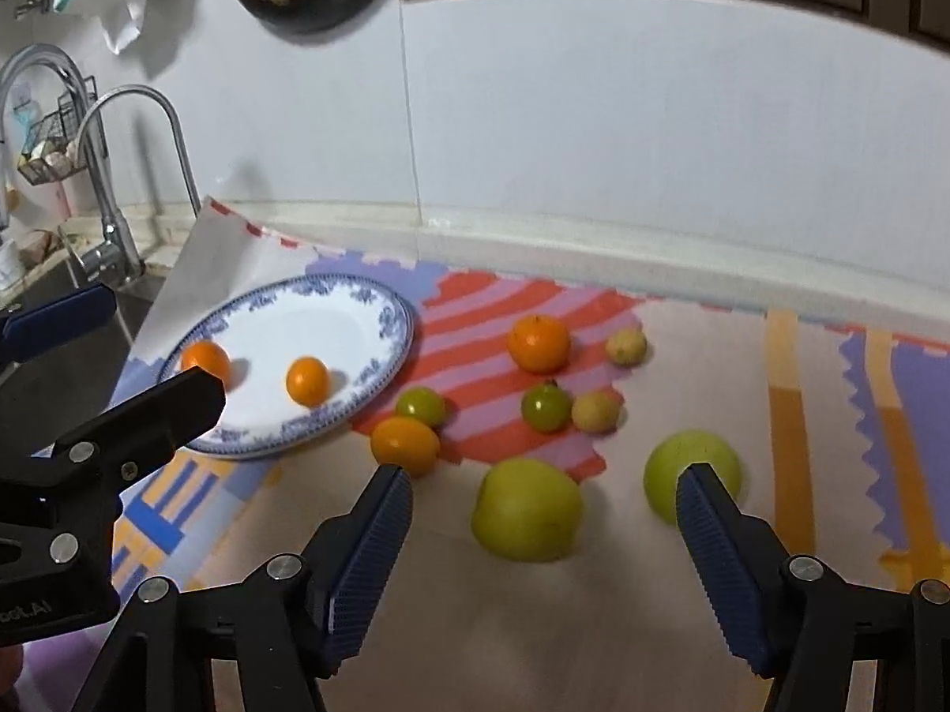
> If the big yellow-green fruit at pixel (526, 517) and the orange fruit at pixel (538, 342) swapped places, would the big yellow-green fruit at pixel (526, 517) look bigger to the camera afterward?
No
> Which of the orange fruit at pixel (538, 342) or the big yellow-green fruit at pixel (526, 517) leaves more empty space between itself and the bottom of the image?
The orange fruit
